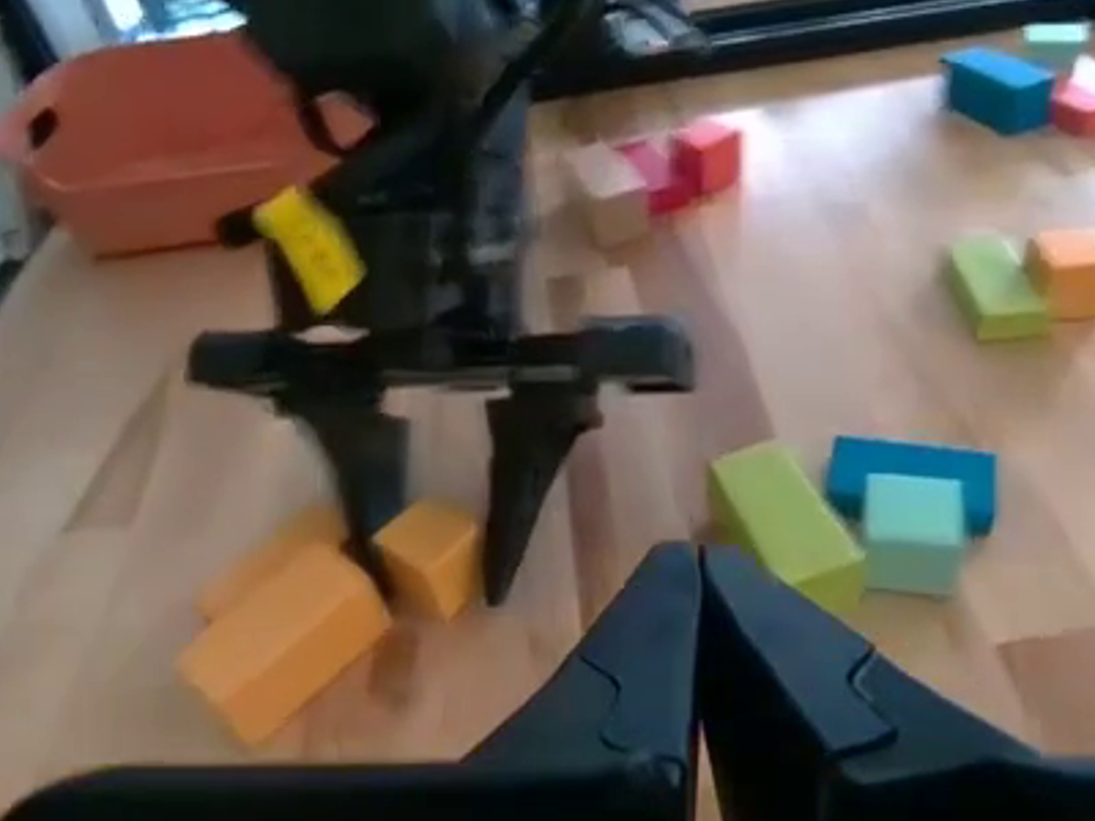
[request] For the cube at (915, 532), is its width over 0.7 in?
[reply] yes
